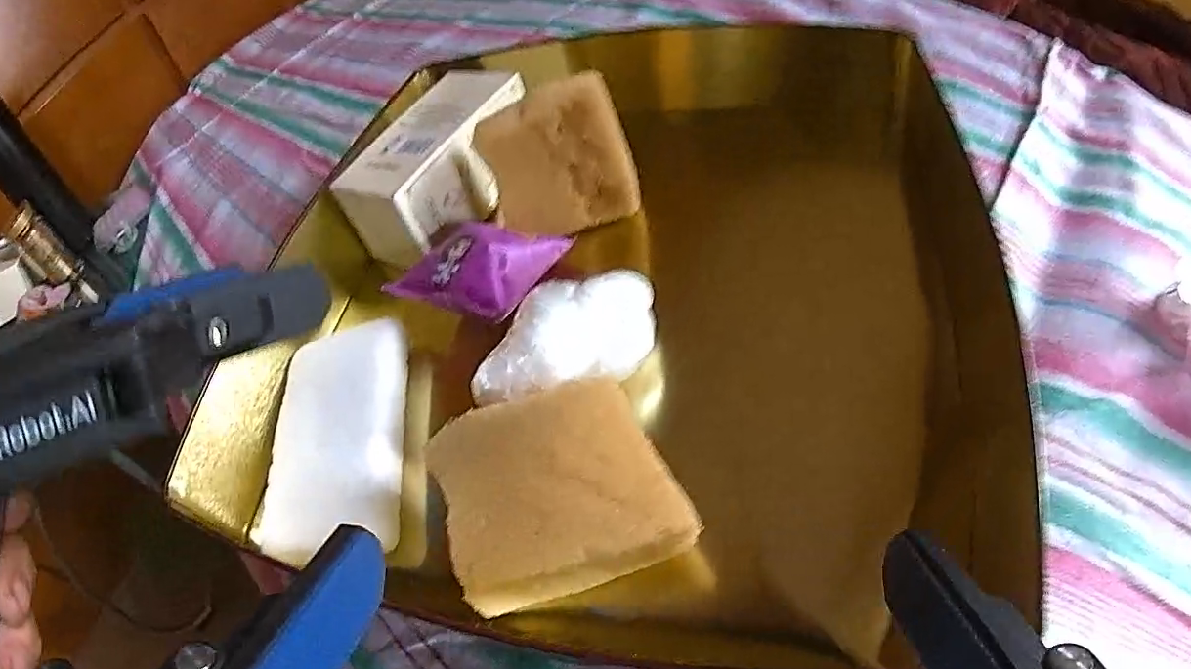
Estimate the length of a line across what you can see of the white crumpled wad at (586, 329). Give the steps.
True size ≈ 5.3 cm
Opposite edges: (496, 347), (654, 317)
Size in pixels = √((654 − 496)² + (347 − 317)²) = 161 px
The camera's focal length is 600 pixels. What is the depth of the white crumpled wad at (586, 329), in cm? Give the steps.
Distance from the camera = focal length × true size ÷ size in pixels = 600 × 5.3 ÷ 161 = 19.8 cm
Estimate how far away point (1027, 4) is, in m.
0.384
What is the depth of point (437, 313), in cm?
25.7
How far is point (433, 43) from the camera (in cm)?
45.0
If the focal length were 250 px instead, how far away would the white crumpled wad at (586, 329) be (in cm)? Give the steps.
Distance from the camera = focal length × true size ÷ size in pixels = 250 × 5.3 ÷ 161 = 8.2 cm
